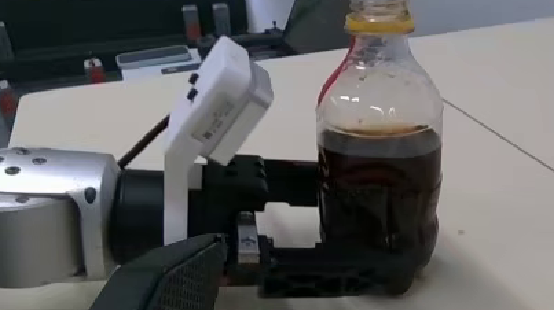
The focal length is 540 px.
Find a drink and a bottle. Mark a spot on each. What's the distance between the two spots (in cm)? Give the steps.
Drink: at (381, 170), depth ≈ 25.7 cm
Bottle: at (378, 109), depth ≈ 25.2 cm
Offset across the image ≈ 2.9 cm
Depth offset = 25.7 - 25.2 = 0.5 cm
Straight-line distance = sqrt(offset across the image^2 + depth offset^2) = sqrt(2.9^2 + 0.5^2) = 2.9 cm
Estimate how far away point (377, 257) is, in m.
0.271
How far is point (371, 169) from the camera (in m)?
0.257
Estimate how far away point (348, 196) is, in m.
0.266
